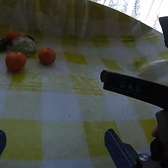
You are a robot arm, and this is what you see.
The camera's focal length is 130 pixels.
viewer distance to pixel (10, 89) ... 18.2 centimetres.
pixel (25, 5) to pixel (43, 78) depth separation ... 8.1 centimetres.
the green wrapped fruit located at (24, 47) z-depth ... 26.6 centimetres.
pixel (133, 106) range from camera ... 24.7 centimetres.
dist the green wrapped fruit located at (24, 47) to pixel (90, 87) ... 17.8 centimetres.
